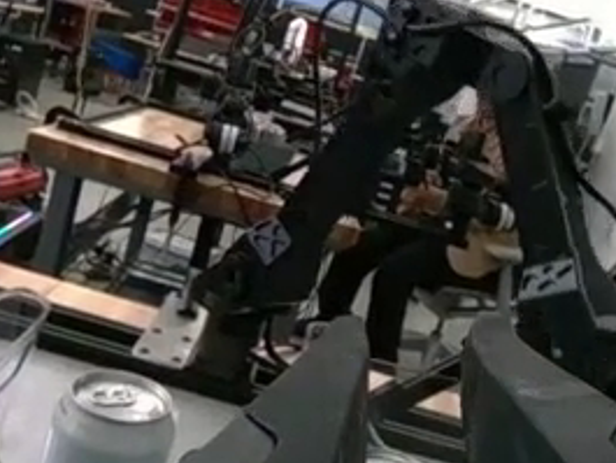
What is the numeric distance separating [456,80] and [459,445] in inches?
14.64

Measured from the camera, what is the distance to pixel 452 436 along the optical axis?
2.471 feet

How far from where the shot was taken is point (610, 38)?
4449 millimetres

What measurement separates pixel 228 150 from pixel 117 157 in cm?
29.8

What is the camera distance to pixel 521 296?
0.503m

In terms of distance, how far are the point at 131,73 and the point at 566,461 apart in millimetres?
4830

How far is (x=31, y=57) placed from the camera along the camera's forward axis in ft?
15.308

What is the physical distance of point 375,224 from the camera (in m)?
2.211

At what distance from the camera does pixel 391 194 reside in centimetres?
223.8

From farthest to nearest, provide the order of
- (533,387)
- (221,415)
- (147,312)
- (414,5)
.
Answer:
(147,312) → (221,415) → (414,5) → (533,387)

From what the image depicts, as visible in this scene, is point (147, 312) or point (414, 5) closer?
point (414, 5)

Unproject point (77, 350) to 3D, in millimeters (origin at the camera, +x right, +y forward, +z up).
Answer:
(-215, 722, -112)

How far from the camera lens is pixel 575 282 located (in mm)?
476

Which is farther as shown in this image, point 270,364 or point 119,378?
point 270,364

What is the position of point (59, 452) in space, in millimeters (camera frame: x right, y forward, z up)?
(-129, 400, -115)

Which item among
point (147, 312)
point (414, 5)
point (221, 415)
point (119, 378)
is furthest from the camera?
point (147, 312)

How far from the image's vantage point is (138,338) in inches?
30.64

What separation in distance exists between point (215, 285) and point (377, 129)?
0.223 meters

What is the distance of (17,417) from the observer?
600mm

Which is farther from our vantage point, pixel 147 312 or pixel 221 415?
pixel 147 312

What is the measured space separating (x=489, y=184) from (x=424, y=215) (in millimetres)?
278

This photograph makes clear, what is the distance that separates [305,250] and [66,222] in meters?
1.377

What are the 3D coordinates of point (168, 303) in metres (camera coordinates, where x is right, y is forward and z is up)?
(-0.158, 0.874, -0.082)
